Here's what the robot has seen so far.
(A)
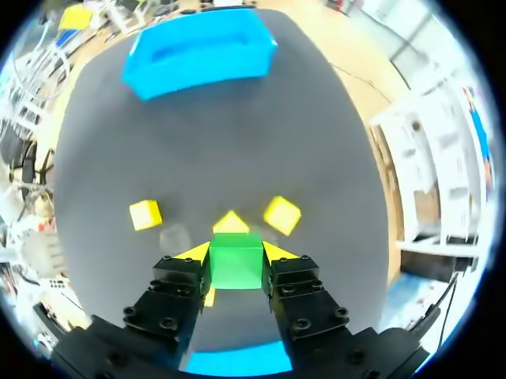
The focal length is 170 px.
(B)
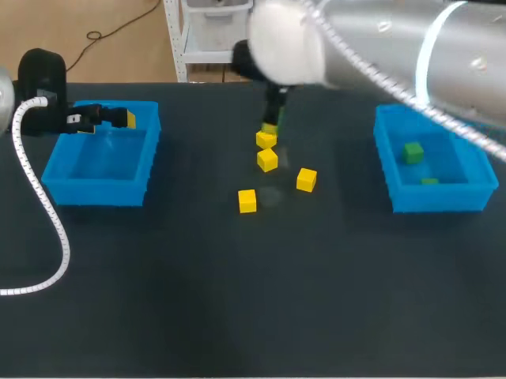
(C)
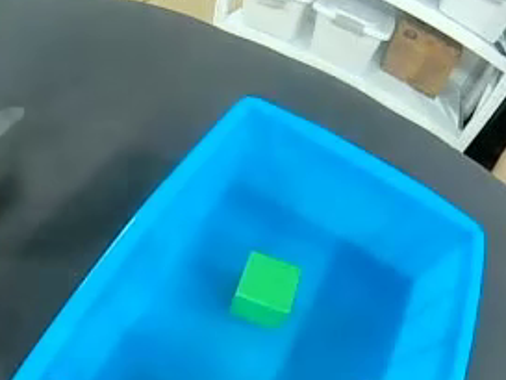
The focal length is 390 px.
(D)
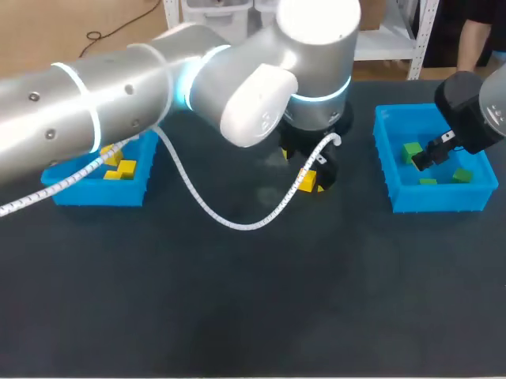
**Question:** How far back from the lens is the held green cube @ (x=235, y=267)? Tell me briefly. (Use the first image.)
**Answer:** Estimated at 109 millimeters.

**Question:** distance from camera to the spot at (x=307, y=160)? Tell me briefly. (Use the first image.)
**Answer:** That's 214 millimeters.

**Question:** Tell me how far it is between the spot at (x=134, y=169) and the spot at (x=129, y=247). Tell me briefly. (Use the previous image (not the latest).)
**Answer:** Roughly 127 millimeters in a straight line.

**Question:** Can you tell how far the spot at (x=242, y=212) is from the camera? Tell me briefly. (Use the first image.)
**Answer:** Approximately 205 millimeters.

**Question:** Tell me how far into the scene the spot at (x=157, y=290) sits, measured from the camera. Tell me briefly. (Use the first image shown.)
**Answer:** 69 millimeters from the camera.

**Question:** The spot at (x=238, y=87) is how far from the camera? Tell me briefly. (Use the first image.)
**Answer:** Around 228 millimeters.

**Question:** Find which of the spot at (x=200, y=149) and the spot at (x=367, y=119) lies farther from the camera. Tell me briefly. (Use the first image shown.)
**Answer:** Farther: the spot at (x=367, y=119)

